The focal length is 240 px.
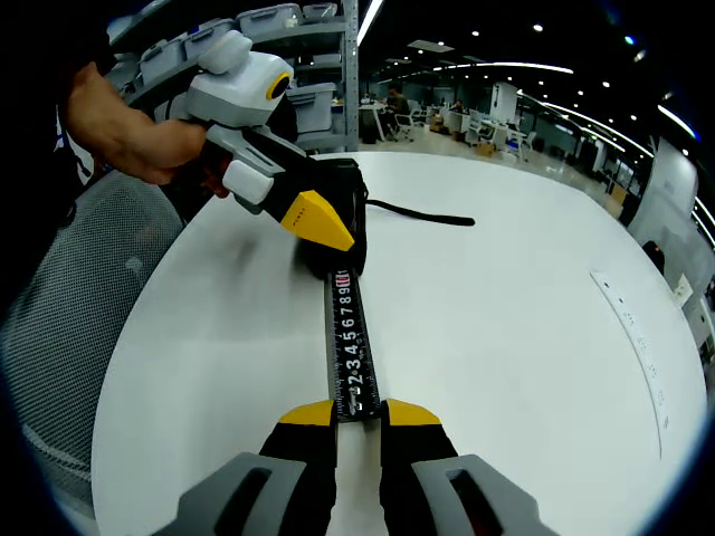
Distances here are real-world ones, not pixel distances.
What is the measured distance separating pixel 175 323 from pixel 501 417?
0.873ft

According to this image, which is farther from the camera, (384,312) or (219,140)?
(384,312)

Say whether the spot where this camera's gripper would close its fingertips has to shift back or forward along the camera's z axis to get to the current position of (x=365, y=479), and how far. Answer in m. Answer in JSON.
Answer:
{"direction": "back", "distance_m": 0.030}

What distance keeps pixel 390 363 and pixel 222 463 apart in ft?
0.423

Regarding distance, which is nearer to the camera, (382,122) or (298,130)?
(298,130)

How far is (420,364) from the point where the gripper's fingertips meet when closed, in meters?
0.043

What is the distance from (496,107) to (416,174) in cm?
545.2

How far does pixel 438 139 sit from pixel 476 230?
4480mm

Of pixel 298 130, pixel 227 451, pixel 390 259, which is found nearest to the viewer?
pixel 227 451

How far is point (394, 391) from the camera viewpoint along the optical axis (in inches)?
5.30

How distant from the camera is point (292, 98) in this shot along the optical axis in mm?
756

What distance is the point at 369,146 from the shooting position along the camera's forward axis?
3.113 m

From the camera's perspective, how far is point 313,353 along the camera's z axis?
15.3 centimetres

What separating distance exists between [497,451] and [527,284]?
169 millimetres

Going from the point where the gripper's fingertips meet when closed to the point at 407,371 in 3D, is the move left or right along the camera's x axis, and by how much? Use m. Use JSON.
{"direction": "right", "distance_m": 0.026}

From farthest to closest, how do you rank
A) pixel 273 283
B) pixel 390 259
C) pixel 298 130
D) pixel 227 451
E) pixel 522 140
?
pixel 522 140, pixel 298 130, pixel 390 259, pixel 273 283, pixel 227 451

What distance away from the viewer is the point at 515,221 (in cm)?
29.2

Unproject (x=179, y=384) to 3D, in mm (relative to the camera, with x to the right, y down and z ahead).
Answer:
(-134, 74, 125)

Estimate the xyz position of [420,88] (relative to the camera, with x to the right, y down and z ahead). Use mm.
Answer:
(1316, -4354, 3775)

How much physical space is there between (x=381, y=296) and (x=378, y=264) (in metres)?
0.040

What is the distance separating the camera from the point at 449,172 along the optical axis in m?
0.427

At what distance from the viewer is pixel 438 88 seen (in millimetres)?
3734

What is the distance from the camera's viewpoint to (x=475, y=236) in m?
0.255

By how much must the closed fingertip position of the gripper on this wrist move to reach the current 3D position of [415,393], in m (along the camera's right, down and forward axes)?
(0.029, 0.006, 0.008)

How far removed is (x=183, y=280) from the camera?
0.201m

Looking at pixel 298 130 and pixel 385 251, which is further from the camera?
pixel 298 130

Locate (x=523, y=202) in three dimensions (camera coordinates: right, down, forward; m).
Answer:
(0.308, -0.157, 0.353)
